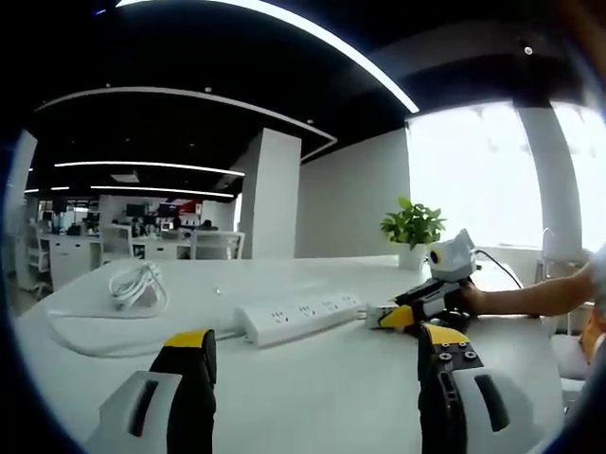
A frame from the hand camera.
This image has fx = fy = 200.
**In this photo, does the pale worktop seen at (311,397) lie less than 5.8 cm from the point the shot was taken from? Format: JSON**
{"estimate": false}

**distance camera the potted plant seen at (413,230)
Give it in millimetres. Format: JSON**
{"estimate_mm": 867}

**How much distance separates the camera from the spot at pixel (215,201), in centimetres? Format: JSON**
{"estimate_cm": 468.1}

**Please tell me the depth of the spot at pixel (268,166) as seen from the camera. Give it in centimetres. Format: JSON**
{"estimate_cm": 276.1}

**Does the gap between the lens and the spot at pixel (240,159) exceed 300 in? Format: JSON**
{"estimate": false}

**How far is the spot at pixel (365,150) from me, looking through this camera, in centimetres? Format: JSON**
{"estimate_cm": 278.3}

